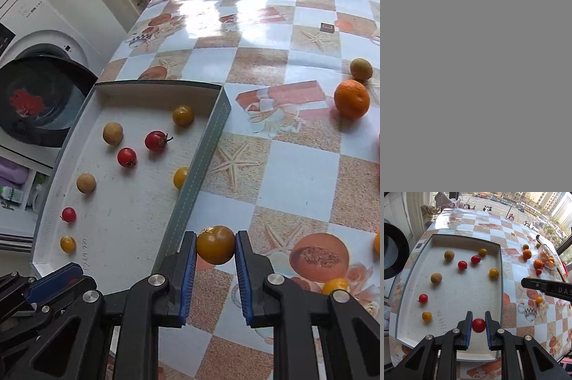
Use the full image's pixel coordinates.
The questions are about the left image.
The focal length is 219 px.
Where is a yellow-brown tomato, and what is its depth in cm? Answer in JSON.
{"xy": [216, 244], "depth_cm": 11.1}
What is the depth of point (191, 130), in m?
0.225
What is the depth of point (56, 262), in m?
0.243
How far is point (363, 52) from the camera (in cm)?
18.8
